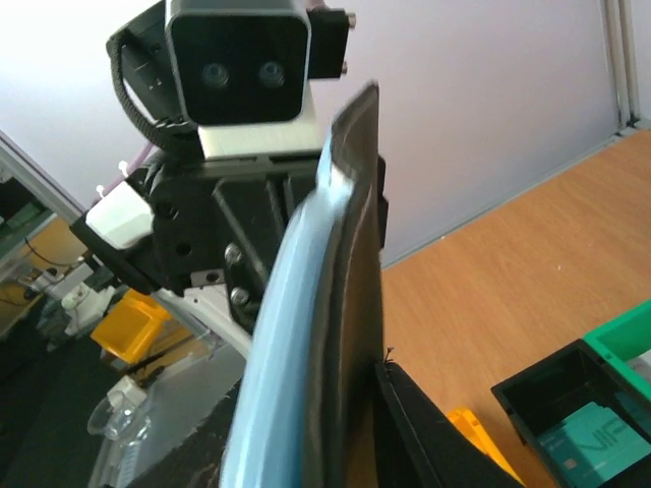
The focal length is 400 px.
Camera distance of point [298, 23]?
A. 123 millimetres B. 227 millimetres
A
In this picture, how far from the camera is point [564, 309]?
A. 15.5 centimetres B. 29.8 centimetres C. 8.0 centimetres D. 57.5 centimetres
D
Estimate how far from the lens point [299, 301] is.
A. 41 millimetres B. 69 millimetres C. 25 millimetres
B
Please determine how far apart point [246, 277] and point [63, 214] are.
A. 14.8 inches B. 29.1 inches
B
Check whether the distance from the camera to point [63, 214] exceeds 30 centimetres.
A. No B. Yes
B
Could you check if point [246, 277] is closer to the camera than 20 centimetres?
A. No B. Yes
B
